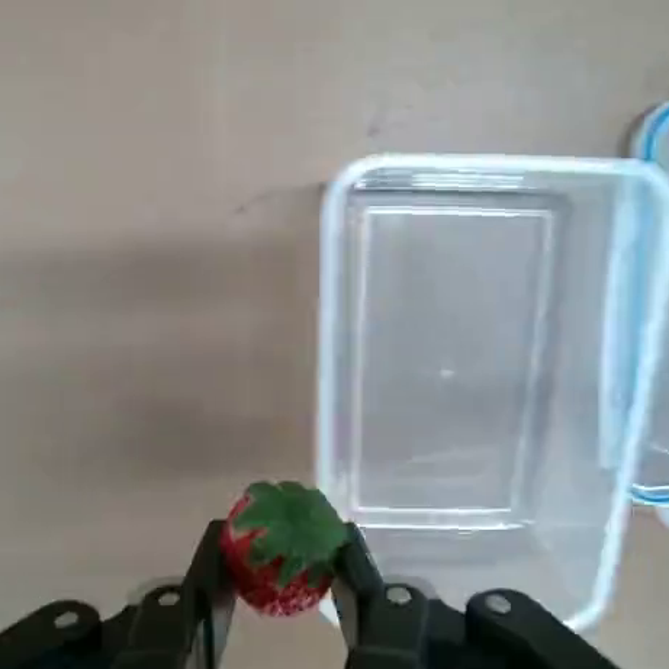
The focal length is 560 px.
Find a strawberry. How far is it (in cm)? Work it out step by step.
Position in the image: (283, 547)
Endpoints: (256, 609), (304, 484)
Size in the image = sqrt((304 - 256)^2 + (609 - 484)^2) = 134 px
True size ≈ 3.3 cm
Distance from the camera = focal length * true size / size in the image = 560 * 3.3 / 134 = 13.8 cm
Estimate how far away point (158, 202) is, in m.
0.26
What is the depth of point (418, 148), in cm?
25.6
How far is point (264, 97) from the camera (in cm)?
25.0
